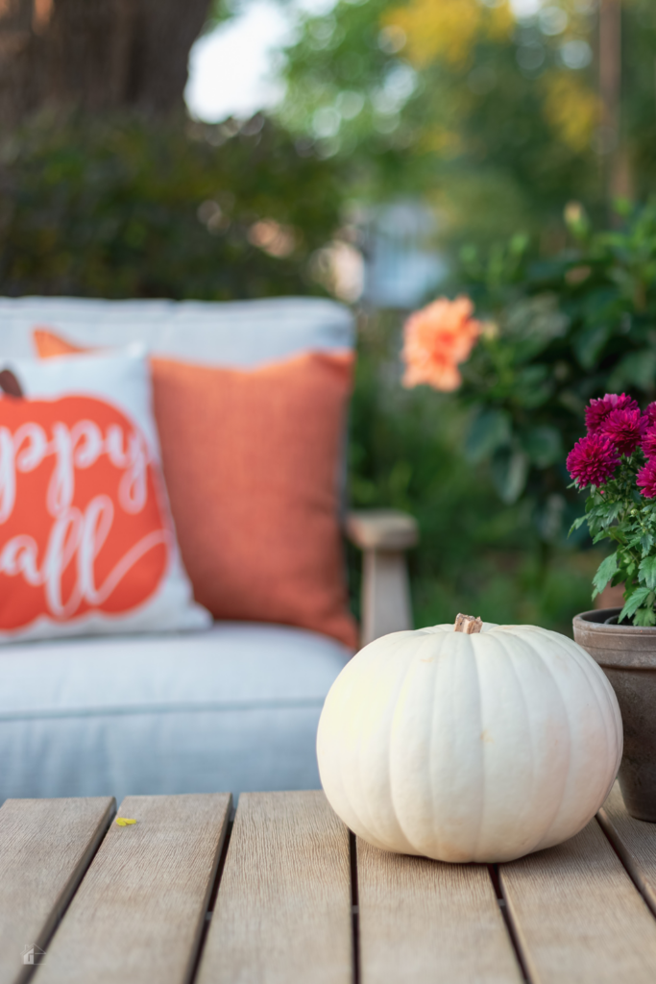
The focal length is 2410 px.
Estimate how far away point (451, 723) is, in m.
1.75
